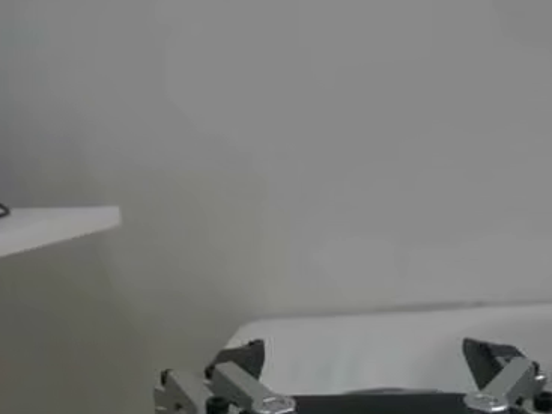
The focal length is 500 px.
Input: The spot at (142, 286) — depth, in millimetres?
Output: 804 mm
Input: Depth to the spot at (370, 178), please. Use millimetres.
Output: 681 mm
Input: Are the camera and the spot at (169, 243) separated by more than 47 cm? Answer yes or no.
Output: Yes
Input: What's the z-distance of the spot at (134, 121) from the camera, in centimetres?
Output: 76.1 cm
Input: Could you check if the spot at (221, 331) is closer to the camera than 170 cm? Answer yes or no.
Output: Yes
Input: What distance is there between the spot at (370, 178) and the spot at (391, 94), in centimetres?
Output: 11.6 cm
